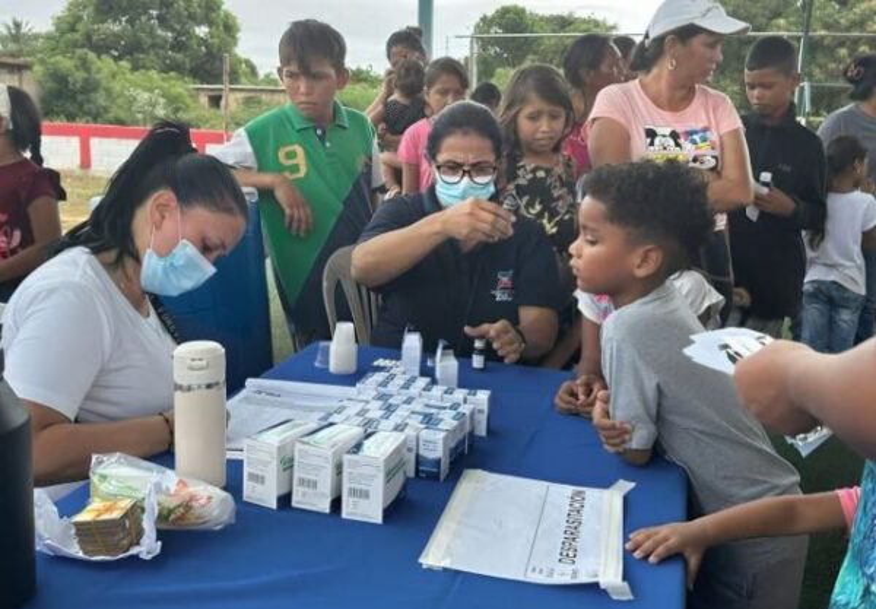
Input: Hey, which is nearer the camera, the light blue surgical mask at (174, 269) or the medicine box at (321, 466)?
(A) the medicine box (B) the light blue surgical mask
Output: A
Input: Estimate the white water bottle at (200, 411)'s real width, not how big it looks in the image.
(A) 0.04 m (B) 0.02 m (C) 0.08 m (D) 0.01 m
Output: C
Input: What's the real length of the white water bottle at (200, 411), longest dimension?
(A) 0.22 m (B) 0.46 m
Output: A
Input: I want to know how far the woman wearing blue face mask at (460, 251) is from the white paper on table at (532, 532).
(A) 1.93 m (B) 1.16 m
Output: B
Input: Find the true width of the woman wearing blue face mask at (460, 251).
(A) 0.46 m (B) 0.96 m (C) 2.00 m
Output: A
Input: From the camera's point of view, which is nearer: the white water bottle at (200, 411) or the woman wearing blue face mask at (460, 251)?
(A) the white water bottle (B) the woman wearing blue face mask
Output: A
